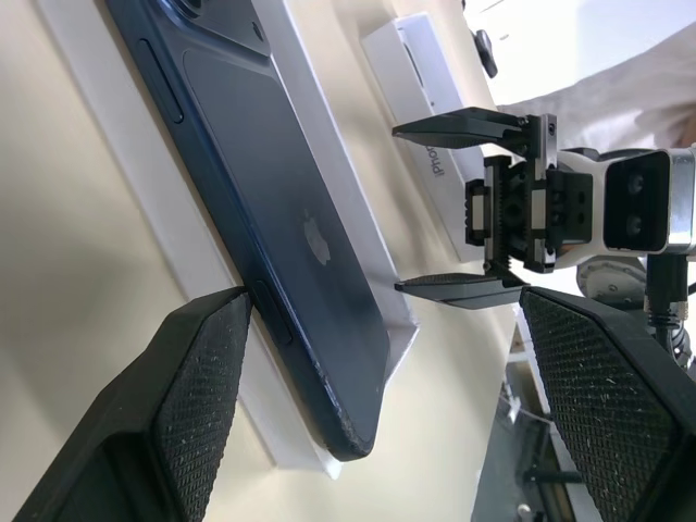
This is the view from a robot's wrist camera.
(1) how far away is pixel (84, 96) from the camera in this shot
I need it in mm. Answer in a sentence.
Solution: In camera coordinates, pixel (84, 96) has a depth of 118 millimeters.
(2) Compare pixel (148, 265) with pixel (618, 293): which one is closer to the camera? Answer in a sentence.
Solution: From the camera's viewpoint, the closer of pixel (148, 265) and pixel (618, 293) is pixel (148, 265).
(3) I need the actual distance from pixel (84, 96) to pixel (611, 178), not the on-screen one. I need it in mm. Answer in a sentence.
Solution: The estimated distance from pixel (611, 178) to pixel (84, 96) is 207 millimeters.
